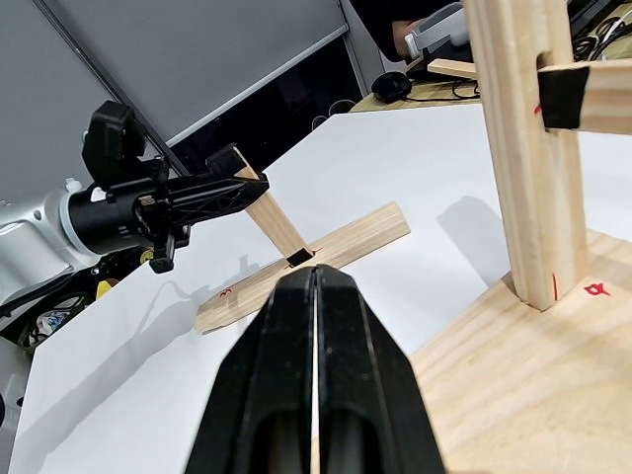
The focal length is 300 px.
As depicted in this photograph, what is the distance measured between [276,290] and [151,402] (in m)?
0.28

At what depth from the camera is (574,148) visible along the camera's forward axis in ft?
0.45

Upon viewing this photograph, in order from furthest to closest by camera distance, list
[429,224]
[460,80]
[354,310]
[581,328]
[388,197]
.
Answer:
[460,80]
[388,197]
[429,224]
[581,328]
[354,310]

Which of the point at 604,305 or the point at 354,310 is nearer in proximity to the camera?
the point at 354,310

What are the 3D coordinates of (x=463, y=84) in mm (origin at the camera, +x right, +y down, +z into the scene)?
(240, -277, 489)

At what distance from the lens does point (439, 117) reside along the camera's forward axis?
42.6 cm

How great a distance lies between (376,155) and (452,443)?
0.37 metres

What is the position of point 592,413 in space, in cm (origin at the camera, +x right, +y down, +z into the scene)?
(11.7, 6.7, 12.5)

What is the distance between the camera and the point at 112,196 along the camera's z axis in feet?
0.67

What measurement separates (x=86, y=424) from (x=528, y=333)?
1.301 ft

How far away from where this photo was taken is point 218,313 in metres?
0.32

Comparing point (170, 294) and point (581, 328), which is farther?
point (170, 294)

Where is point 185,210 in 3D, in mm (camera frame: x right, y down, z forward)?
(-96, -32, 220)

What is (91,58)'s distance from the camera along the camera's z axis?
1.09 metres

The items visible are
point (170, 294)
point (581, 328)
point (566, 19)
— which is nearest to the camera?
point (566, 19)

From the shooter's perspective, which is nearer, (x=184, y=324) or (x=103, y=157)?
(x=103, y=157)

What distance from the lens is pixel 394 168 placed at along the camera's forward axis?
384mm

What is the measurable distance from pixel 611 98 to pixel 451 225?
0.562ft

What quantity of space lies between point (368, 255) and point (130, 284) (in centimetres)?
40.4

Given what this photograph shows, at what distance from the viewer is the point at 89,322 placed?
18.09 inches

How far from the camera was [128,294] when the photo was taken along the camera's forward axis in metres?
0.47

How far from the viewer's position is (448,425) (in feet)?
0.48

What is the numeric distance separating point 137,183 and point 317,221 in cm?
21.0
